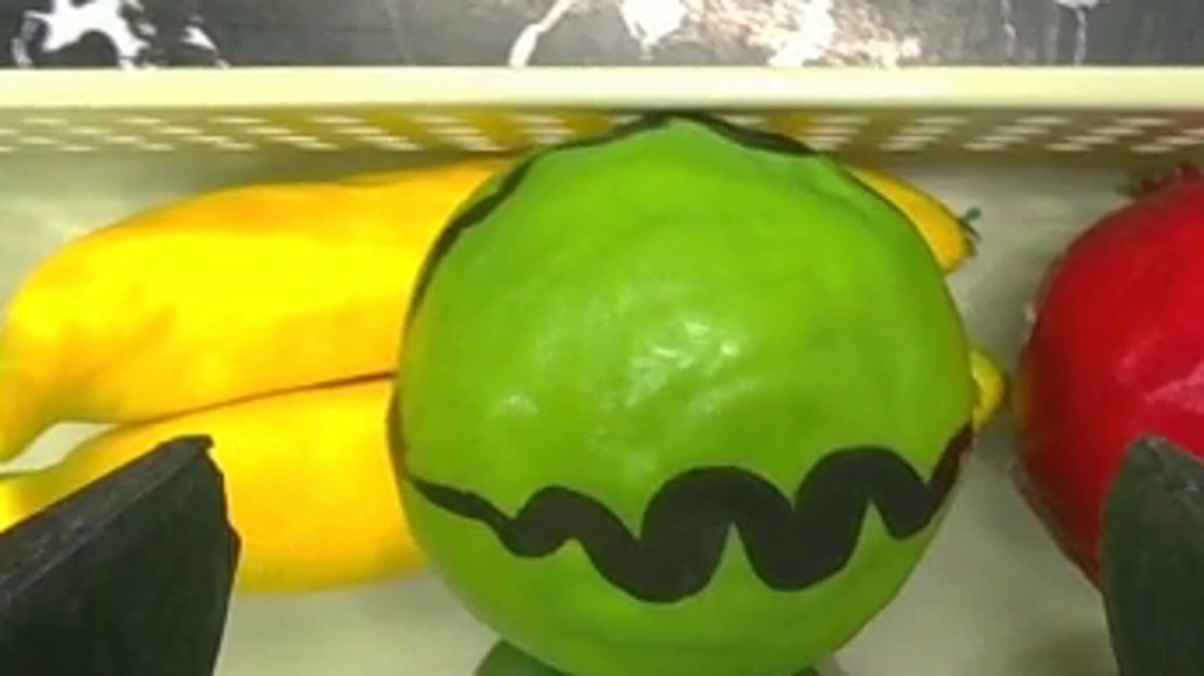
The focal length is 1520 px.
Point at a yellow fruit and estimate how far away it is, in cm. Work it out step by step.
Position in the image: (229, 299)
Opposite edges: (189, 196), (236, 401)
Apparent span = sqrt((236 - 189)^2 + (401 - 196)^2) = 210 px
Actual span: about 3.5 cm
Depth = focal length * actual span / apparent span = 1520 * 3.5 / 210 = 25.3 cm
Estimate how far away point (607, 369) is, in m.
0.181
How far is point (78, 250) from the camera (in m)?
0.249
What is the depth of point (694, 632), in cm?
19.3
